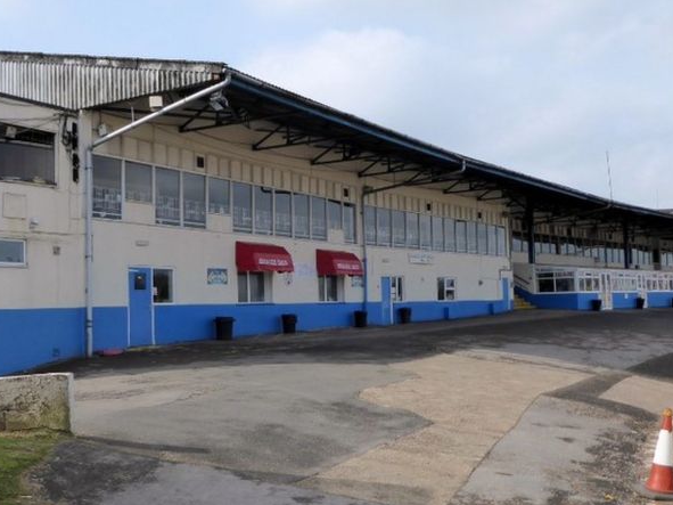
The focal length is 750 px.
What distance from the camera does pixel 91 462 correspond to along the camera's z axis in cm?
802

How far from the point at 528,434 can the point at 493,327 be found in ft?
63.4

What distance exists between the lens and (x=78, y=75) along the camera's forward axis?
20.3 meters

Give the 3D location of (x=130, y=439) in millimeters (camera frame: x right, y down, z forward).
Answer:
(-2591, 2345, 9284)

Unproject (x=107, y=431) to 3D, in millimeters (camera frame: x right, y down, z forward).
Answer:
(-2979, 2325, 9598)

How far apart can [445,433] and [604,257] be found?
54.6 m

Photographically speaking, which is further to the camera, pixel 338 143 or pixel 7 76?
pixel 338 143

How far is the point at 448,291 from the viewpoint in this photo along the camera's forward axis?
1495 inches

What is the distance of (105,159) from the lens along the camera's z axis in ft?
67.0

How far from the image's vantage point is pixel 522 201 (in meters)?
44.2

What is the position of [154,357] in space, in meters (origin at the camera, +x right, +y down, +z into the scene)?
(-4.67, 2.68, 18.96)

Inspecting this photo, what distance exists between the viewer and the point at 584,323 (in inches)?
1344

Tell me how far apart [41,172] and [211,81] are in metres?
4.90

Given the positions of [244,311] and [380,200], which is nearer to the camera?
[244,311]

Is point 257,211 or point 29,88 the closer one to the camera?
point 29,88

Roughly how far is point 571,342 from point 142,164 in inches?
603

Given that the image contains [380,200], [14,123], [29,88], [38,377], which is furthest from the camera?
[380,200]

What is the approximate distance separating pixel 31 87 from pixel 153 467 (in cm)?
1683

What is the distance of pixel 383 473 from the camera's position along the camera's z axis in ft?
28.6

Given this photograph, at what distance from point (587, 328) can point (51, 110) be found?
22.5m

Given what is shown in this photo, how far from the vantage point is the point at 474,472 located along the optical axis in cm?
915

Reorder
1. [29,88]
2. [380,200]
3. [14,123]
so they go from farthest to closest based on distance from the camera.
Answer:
[380,200]
[29,88]
[14,123]

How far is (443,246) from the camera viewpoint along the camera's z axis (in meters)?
38.2
